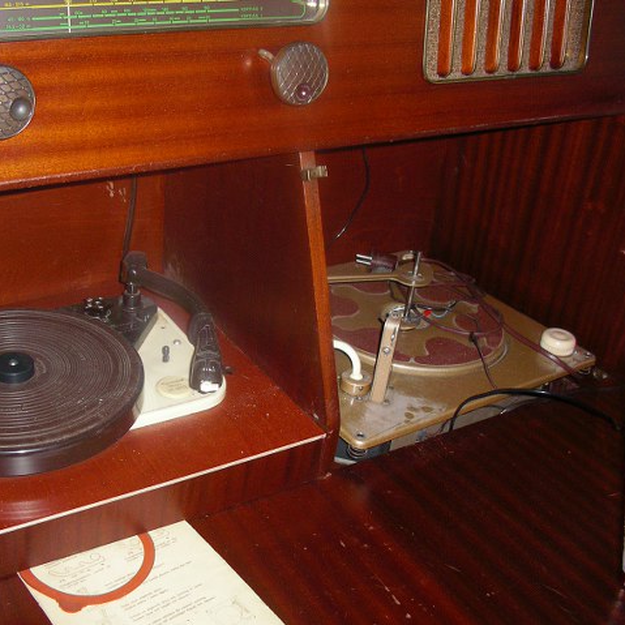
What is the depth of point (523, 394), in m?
0.97
